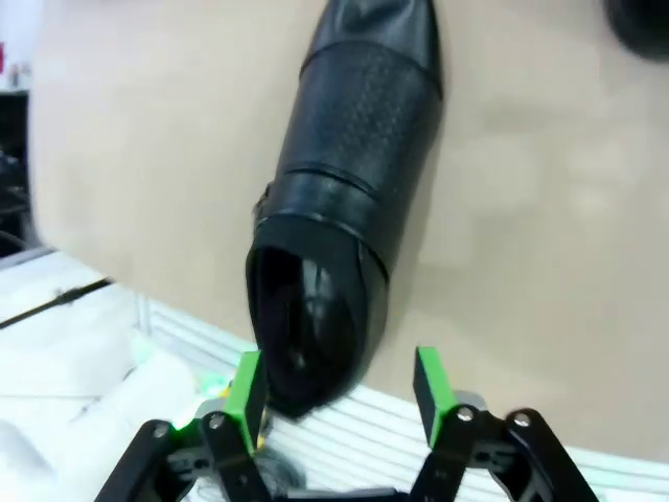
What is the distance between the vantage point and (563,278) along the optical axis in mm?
206

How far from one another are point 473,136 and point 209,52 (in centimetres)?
20.5

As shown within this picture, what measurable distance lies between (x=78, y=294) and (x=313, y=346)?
0.764 meters

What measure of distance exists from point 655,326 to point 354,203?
0.215 metres

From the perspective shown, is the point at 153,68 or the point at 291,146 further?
the point at 153,68

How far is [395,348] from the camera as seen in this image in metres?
0.268

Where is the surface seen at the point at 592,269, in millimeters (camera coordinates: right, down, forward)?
(156, 6, 197)

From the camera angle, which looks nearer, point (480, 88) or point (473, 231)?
point (480, 88)

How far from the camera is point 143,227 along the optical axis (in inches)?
13.36

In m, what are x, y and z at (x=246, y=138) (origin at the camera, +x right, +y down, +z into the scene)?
(-0.067, -0.088, 0.265)

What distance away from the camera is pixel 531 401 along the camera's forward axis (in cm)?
23.7

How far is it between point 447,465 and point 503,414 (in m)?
0.200

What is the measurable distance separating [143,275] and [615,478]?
2.094 ft

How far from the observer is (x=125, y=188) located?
33.6 centimetres

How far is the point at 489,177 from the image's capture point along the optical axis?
0.208 m

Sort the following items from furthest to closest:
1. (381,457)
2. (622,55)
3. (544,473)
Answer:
(381,457) > (622,55) > (544,473)

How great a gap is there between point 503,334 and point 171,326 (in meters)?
0.524

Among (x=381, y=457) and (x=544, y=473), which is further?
(x=381, y=457)

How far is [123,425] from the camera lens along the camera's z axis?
45.7 centimetres

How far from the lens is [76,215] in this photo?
391 mm

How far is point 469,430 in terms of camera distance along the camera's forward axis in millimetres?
97

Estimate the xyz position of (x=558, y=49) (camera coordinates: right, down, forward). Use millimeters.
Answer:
(126, -119, 166)

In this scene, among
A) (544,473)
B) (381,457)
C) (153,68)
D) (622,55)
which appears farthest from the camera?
(381,457)
